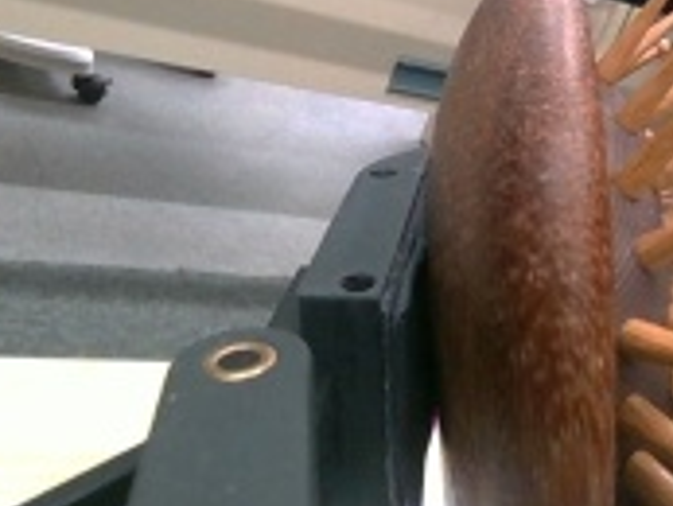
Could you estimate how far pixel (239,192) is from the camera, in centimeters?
168.1 centimeters
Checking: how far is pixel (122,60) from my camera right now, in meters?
1.988 meters
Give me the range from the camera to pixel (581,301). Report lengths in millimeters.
67 millimeters
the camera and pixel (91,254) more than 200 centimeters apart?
nope
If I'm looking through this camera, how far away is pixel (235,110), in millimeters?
1945 millimeters
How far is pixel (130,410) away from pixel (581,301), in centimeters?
31.9 centimeters
